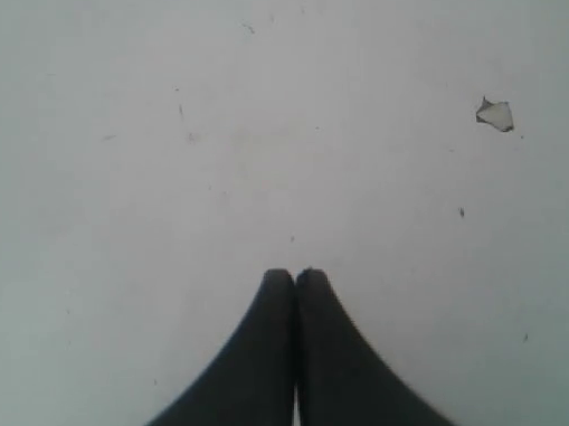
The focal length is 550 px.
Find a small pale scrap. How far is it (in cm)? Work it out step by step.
Location: (495, 115)
Opposite edges: (478, 111), (512, 118)
Span in the image = √((512 - 478)² + (118 - 111)²) = 35 px
Physical span ≈ 1.8 cm
Depth = focal length · physical span / span in the image = 550 · 1.8 / 35 = 28.3 cm
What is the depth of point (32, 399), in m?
0.18
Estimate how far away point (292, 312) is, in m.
0.10
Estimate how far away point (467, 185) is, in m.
0.26
